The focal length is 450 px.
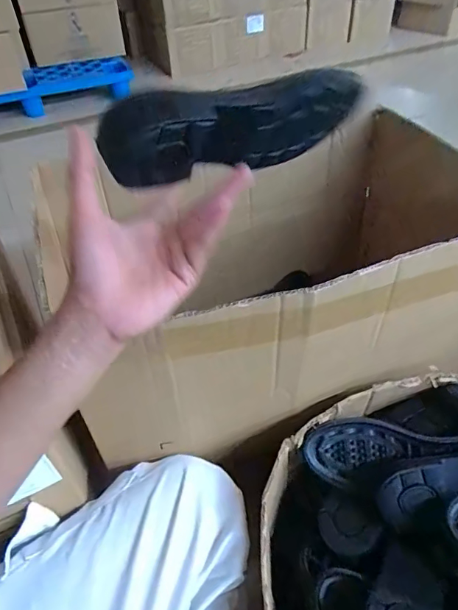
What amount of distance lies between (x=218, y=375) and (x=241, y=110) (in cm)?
28.3

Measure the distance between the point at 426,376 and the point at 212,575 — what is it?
0.359 meters

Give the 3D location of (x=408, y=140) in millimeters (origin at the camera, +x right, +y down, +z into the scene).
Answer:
(310, -283, 790)

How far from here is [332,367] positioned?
1.912 feet

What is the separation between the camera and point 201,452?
62.2 cm

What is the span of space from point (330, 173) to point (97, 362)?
64.7 centimetres

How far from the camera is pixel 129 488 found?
21.03 inches

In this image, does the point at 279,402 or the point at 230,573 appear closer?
the point at 230,573

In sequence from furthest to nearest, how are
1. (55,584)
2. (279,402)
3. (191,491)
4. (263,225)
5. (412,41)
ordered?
(412,41)
(263,225)
(279,402)
(191,491)
(55,584)

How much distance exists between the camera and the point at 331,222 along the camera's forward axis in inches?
35.84

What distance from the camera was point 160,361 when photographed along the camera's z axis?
0.473 metres

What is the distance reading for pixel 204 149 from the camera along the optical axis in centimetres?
36.9

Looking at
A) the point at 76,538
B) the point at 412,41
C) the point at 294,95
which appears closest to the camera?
the point at 294,95

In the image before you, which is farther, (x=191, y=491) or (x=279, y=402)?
(x=279, y=402)

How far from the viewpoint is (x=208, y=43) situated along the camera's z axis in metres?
2.372

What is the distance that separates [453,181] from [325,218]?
24.1 centimetres

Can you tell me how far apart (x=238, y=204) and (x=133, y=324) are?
0.565 m

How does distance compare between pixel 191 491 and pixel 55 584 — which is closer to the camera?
pixel 55 584

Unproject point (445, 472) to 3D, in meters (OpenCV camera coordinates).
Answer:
(0.236, 0.183, 0.490)

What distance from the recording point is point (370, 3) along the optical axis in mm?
2242

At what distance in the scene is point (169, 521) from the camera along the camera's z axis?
0.494 meters

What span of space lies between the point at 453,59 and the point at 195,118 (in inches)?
86.66

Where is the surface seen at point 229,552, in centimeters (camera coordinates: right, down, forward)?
(0.0, 28.0, 50.5)
